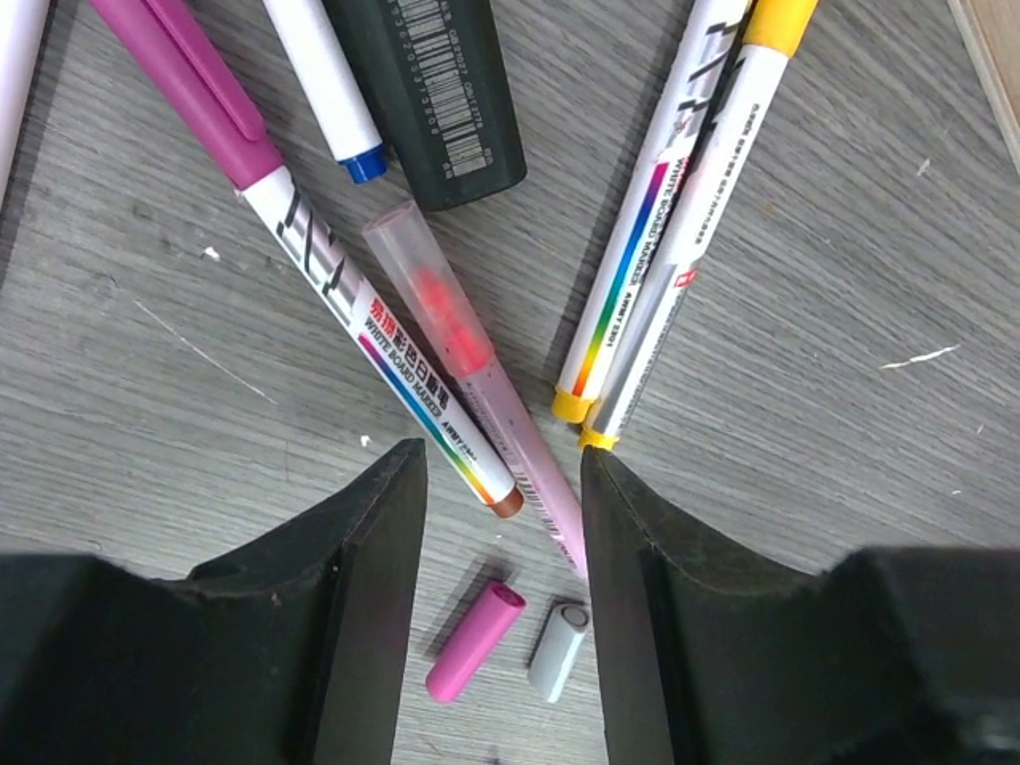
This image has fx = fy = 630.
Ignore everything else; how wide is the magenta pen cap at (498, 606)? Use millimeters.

about 11 millimeters

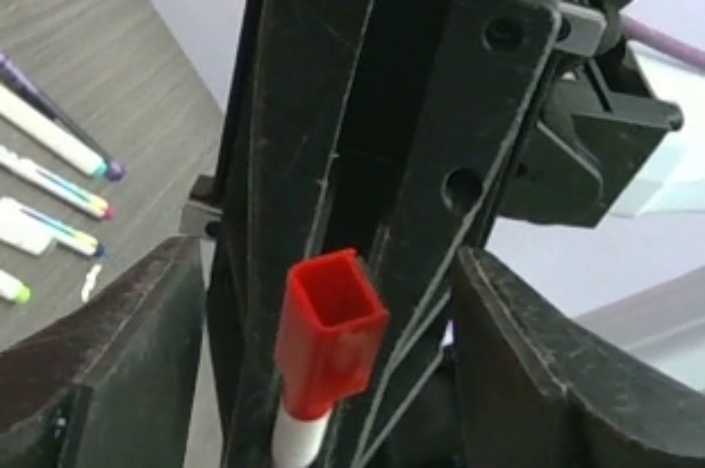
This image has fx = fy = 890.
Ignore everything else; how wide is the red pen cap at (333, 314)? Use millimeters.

about 15 millimeters

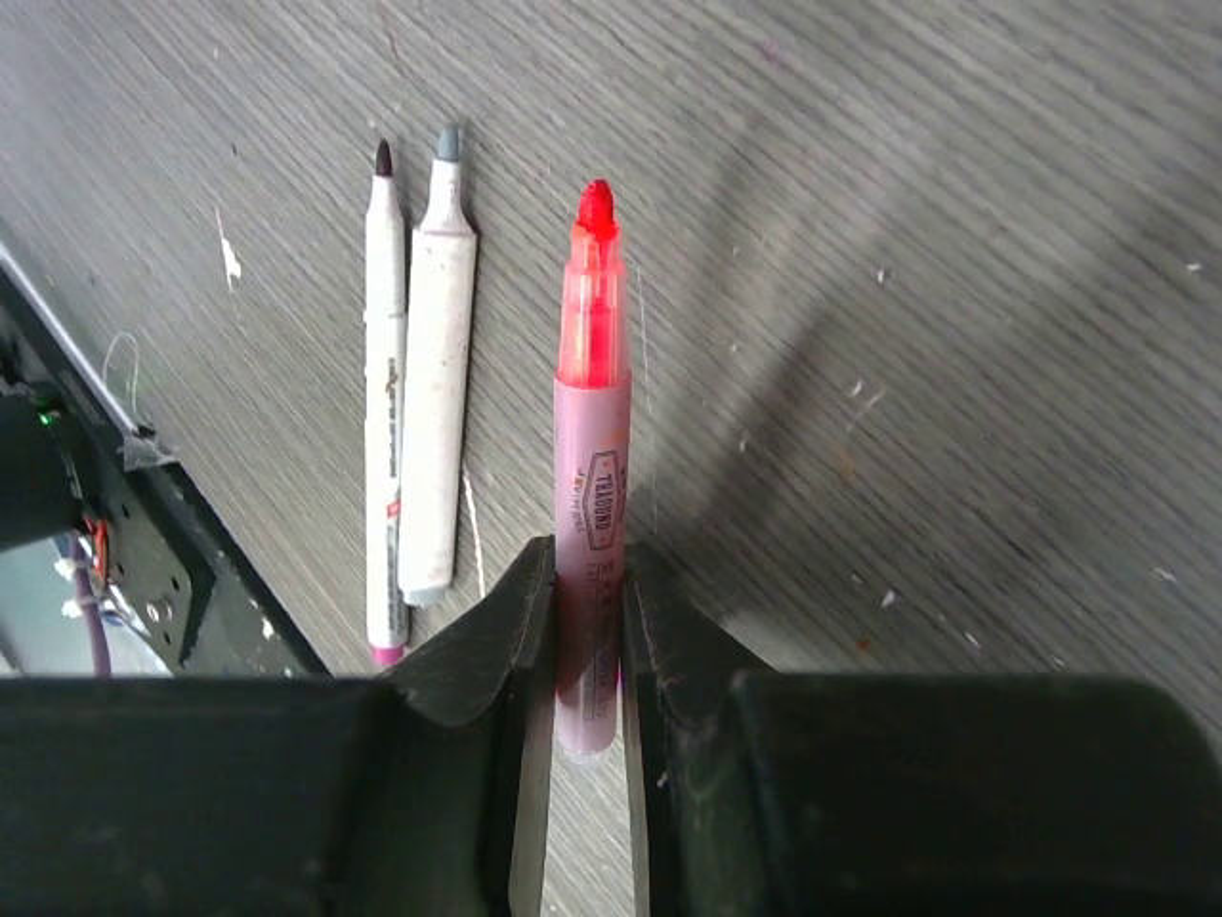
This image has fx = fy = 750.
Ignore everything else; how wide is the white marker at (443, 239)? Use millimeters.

about 13 millimeters

